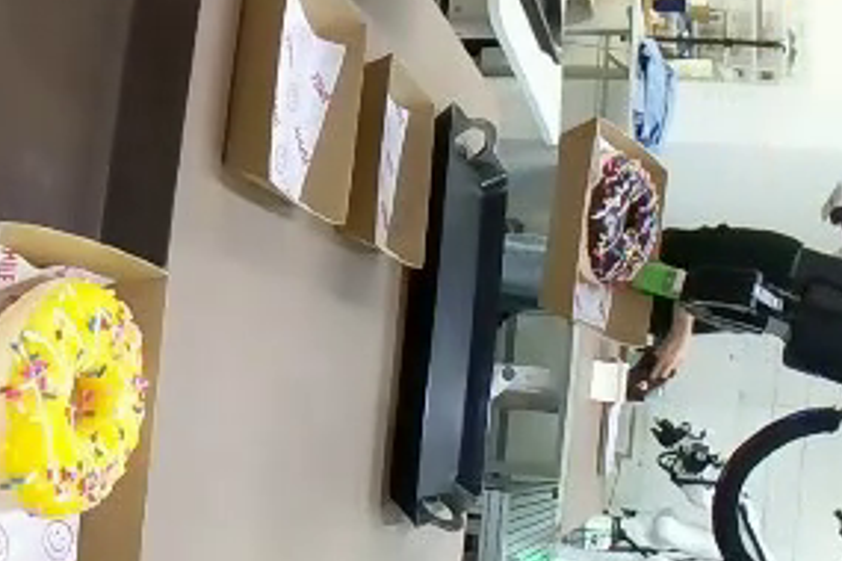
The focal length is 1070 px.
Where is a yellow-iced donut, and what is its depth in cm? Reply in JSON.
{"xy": [60, 391], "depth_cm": 38.0}
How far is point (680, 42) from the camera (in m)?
4.71
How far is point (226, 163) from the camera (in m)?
0.58
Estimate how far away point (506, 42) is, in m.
1.39
